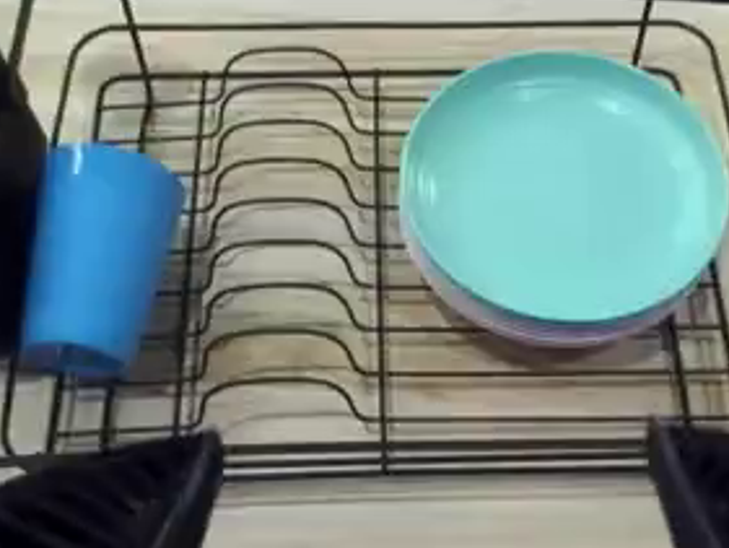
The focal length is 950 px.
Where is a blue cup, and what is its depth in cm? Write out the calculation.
Pixel: (112, 198)
Edge pixels: (83, 376), (119, 148)
Size in pixels = √((119 − 83)² + (376 − 148)²) = 231 px
Actual size ≈ 11.6 cm
Distance from the camera = focal length × actual size ÷ size in pixels = 950 × 11.6 ÷ 231 = 47.7 cm
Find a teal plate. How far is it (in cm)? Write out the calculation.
Pixel: (561, 167)
Edge pixels: (400, 186), (727, 186)
Size in pixels = 727 − 400 = 327 px
Actual size ≈ 17.4 cm
Distance from the camera = focal length × actual size ÷ size in pixels = 950 × 17.4 ÷ 327 = 50.6 cm
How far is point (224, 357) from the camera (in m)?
0.530
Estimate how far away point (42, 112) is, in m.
0.606
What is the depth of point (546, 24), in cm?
64.6
